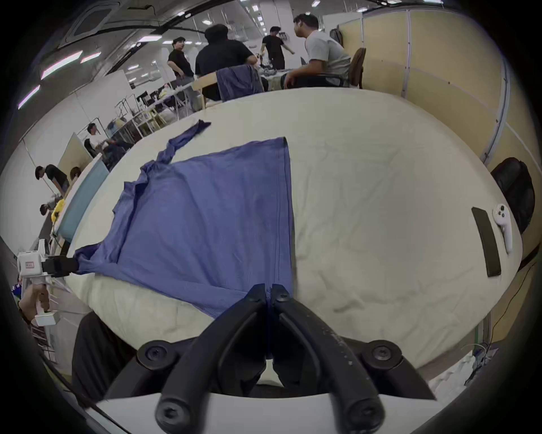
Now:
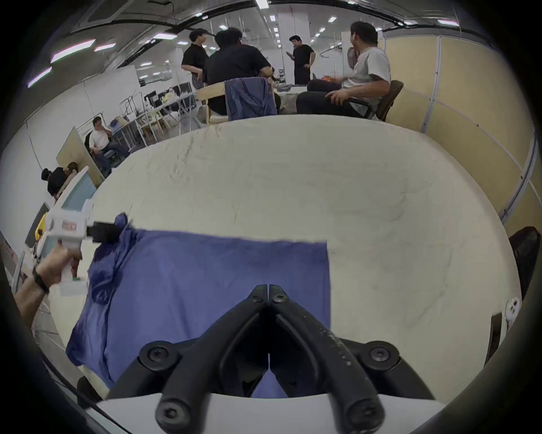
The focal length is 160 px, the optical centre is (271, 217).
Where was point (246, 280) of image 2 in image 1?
[236, 165]
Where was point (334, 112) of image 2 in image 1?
[314, 86]
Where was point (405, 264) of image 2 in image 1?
[348, 150]
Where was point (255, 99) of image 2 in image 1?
[244, 83]
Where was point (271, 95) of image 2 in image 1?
[258, 79]
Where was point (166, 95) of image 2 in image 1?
[162, 91]
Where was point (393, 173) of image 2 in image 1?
[347, 112]
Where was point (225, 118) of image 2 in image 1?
[219, 101]
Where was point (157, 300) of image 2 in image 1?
[174, 195]
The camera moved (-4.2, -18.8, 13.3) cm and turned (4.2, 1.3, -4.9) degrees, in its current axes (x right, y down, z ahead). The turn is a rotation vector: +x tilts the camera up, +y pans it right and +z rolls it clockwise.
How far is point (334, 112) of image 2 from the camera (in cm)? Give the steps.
Match in image 1: (314, 86)
Lens distortion: too large to triangulate
Depth: about 90.4 cm
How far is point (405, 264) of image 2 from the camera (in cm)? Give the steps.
Match in image 1: (348, 150)
Lens distortion: too large to triangulate
Depth: about 19.1 cm
